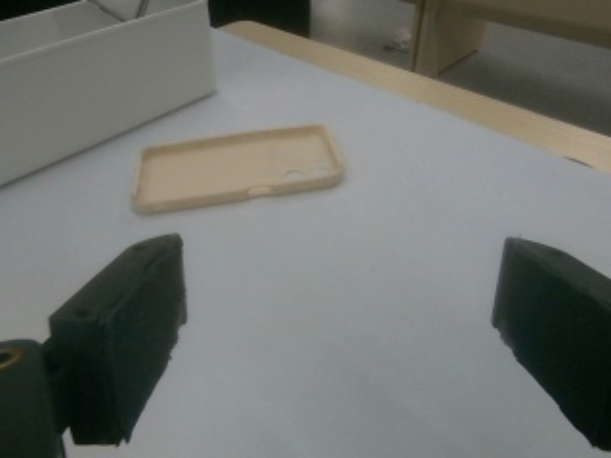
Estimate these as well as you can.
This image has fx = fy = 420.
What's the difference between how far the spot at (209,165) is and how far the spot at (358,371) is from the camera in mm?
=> around 135 millimetres
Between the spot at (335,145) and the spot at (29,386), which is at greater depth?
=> the spot at (335,145)
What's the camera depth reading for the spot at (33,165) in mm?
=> around 348 millimetres
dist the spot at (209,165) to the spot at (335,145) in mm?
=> around 109 millimetres
